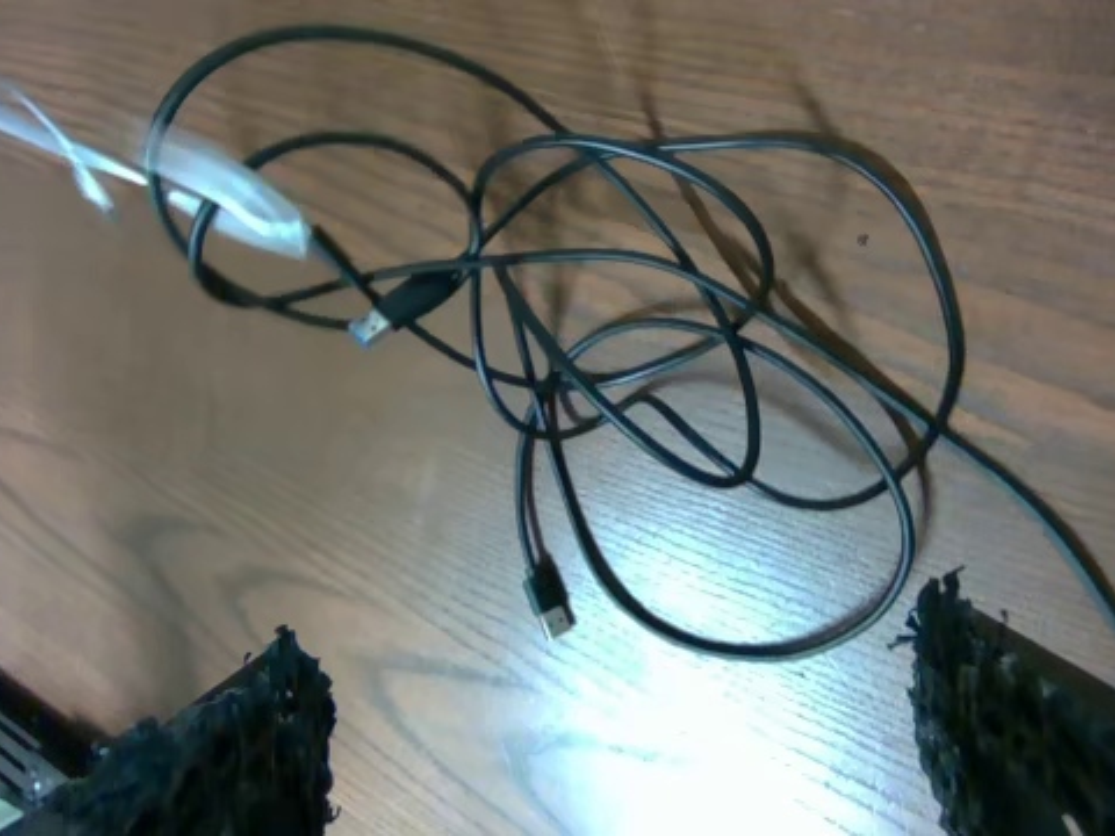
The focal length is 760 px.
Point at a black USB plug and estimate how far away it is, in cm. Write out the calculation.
Pixel: (542, 581)
Edge pixels: (537, 564), (561, 635)
Size in pixels = √((561 - 537)² + (635 - 564)²) = 75 px
Actual size ≈ 3.5 cm
Distance from the camera = focal length × actual size / size in pixels = 760 × 3.5 / 75 = 35.5 cm
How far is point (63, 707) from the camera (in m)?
0.548
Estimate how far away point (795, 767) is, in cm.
31.9
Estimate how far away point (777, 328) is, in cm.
30.4
